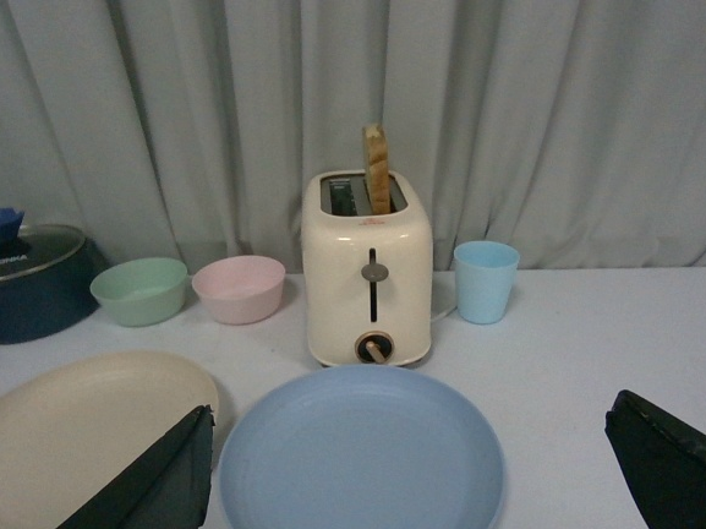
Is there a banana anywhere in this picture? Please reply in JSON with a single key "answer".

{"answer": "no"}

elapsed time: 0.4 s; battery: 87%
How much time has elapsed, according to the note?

0.4 s

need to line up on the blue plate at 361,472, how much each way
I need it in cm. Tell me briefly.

Roughly 0.0cm left and 26.1cm down.

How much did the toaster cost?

The photo can't tell us what the toaster cost.

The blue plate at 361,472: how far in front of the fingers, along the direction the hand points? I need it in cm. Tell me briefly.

20.6cm or so.

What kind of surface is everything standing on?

The things are standing on a flat white tabletop.

